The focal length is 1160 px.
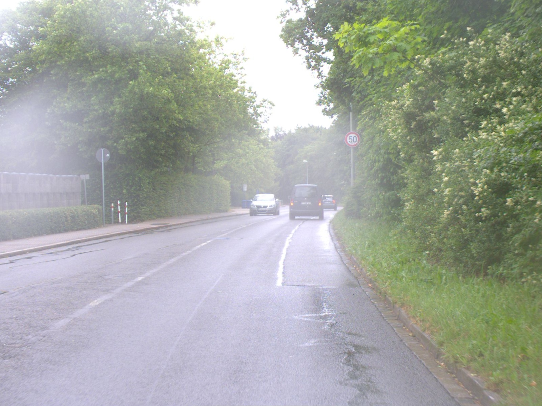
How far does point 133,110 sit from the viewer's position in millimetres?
53638

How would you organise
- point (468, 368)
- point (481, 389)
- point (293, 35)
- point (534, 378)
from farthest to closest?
1. point (293, 35)
2. point (468, 368)
3. point (481, 389)
4. point (534, 378)

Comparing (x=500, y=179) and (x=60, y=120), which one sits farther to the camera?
(x=60, y=120)

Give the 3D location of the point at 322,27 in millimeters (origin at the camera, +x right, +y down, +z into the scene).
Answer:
(1476, -4952, 32936)

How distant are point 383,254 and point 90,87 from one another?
36749 millimetres

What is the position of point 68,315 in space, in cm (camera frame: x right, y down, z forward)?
(-227, 124, 1297)

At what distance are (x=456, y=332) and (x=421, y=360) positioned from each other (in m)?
0.44

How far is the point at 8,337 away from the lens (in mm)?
11108

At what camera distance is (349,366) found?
9.70 meters

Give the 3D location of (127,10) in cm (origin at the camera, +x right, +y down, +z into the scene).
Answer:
(-664, -886, 5374)

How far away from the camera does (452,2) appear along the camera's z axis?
81.5 ft

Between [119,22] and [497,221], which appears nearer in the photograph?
[497,221]

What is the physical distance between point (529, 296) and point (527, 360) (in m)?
3.26

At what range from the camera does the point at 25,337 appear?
36.9ft

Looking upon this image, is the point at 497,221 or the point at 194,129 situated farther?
the point at 194,129

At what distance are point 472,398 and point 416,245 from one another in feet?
39.6

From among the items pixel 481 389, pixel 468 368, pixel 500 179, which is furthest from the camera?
pixel 500 179

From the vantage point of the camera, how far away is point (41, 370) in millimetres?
9362

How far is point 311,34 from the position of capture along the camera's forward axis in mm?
32486

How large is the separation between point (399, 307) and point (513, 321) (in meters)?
4.20

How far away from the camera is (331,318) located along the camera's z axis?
1331 centimetres

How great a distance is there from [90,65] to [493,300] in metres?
47.3

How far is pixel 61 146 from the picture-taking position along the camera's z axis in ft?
191
